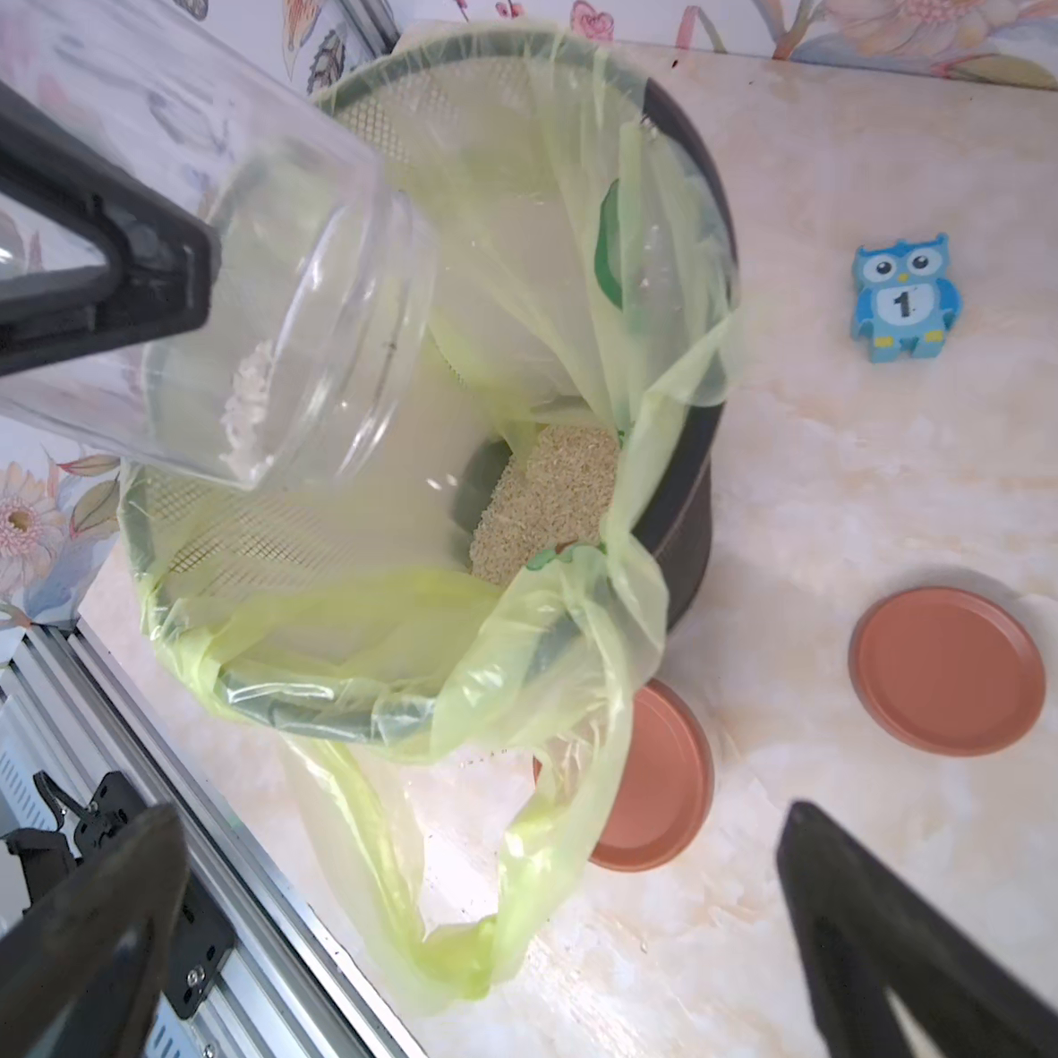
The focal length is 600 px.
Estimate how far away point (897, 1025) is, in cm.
7.8
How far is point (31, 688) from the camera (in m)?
0.638
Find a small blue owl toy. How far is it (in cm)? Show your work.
Pixel: (908, 298)
Opposite edges: (893, 246), (912, 355)
Apparent size = √((912 - 893)² + (355 - 246)²) = 111 px
Physical size ≈ 6.6 cm
Depth = focal length × physical size / apparent size = 600 × 6.6 / 111 = 35.7 cm
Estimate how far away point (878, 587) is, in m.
0.351
